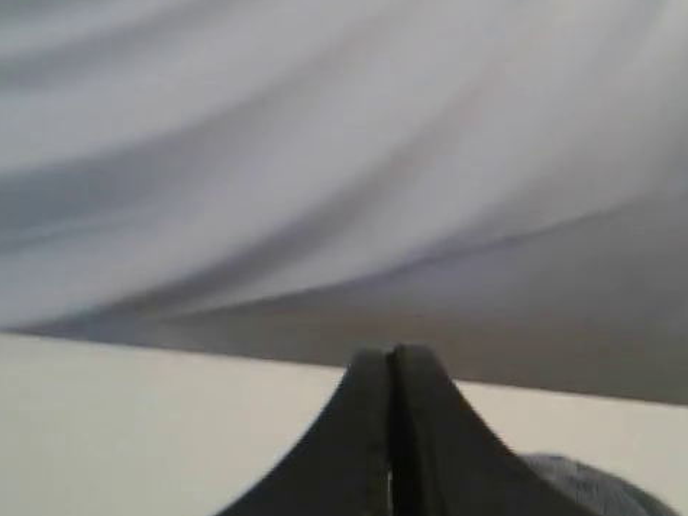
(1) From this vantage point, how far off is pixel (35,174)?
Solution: Depth: 114.4 cm.
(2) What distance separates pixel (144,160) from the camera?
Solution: Close to 112.1 cm.
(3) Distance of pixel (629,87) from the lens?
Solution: Depth: 101.8 cm.
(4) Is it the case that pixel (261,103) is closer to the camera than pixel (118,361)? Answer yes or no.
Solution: no
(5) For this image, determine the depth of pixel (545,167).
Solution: Estimated at 108.5 cm.
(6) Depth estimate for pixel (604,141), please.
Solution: I'd estimate 105.9 cm.
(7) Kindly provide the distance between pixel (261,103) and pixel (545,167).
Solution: roughly 44.3 cm
